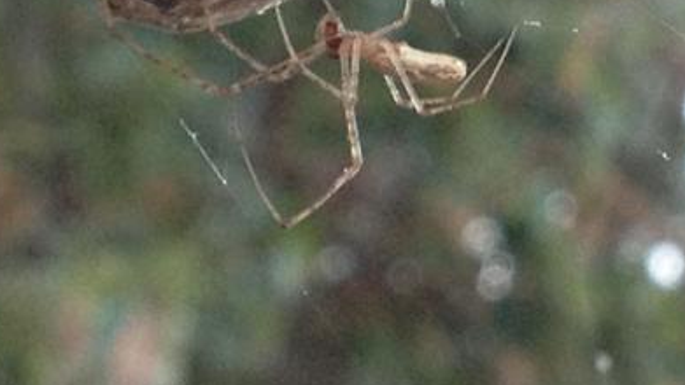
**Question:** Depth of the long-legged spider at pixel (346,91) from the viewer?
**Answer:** roughly 8.6 cm

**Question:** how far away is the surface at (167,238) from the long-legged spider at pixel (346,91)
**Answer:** roughly 2.1 cm

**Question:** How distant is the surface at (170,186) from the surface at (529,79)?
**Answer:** roughly 1.9 cm

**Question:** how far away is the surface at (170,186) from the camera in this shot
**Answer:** roughly 10.2 cm

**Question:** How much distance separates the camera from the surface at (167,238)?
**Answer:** roughly 10.2 cm

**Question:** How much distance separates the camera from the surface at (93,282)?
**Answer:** roughly 9.8 cm

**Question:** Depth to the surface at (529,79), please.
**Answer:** roughly 10.4 cm

